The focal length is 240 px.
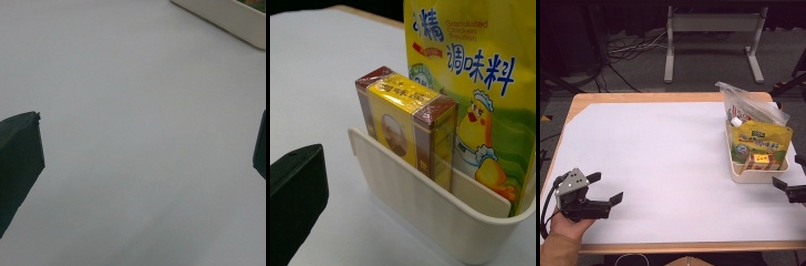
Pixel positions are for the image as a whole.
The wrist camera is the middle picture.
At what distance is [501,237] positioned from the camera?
124 mm

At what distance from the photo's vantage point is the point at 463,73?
5.89 inches

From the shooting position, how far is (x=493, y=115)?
13.5 centimetres

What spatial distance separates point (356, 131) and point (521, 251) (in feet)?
0.528

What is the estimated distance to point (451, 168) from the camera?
163mm

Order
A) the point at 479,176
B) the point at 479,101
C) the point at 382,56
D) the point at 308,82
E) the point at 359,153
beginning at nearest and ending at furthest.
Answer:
the point at 479,101, the point at 479,176, the point at 359,153, the point at 308,82, the point at 382,56

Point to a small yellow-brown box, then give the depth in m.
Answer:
[410, 122], 0.132 m

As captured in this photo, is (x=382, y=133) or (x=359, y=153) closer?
(x=382, y=133)

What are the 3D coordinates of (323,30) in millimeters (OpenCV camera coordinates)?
(-170, -222, 535)

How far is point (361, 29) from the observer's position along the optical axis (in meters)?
0.541

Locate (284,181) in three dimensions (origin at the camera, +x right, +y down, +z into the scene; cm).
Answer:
(-3.2, 1.3, 6.7)

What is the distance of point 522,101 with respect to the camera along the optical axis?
0.118 metres

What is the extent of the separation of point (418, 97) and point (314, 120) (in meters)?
0.211

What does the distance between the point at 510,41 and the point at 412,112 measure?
6.0 cm

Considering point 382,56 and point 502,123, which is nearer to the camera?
point 502,123

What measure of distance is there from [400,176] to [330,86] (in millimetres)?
257

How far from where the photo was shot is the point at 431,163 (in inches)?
5.49

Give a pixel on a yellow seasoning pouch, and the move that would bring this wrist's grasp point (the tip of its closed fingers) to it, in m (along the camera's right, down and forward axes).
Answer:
(487, 83), offset (0.030, -0.037, 0.021)

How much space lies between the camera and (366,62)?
1.391ft
